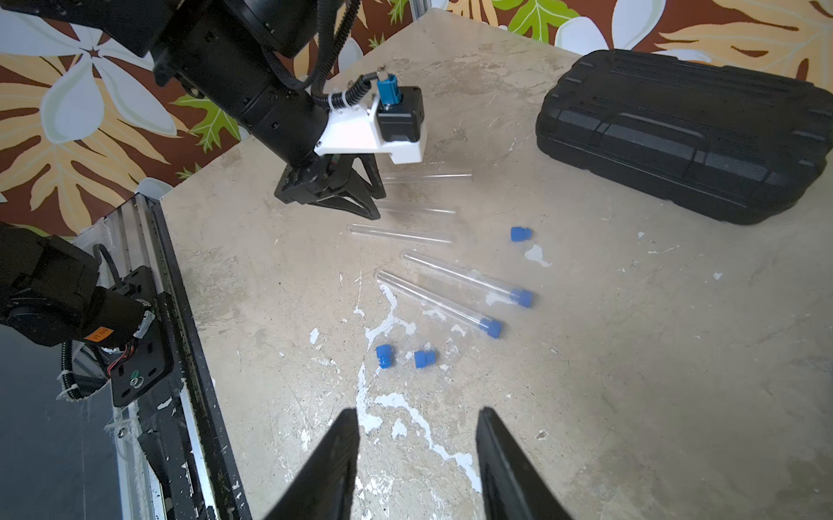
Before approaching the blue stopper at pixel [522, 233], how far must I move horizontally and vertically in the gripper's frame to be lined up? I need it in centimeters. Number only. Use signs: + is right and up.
12.2, -3.9

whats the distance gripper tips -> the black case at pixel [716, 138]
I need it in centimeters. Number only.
37.2

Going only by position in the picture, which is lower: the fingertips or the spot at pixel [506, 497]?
the spot at pixel [506, 497]

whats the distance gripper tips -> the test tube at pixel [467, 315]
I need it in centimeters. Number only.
23.0

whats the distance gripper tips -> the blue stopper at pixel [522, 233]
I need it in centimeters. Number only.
28.5

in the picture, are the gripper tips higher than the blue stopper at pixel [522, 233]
no

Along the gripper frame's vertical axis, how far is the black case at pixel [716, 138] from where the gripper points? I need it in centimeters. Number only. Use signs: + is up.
6.1

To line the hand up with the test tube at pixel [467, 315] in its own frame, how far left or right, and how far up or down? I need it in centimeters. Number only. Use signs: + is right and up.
5.5, -10.5

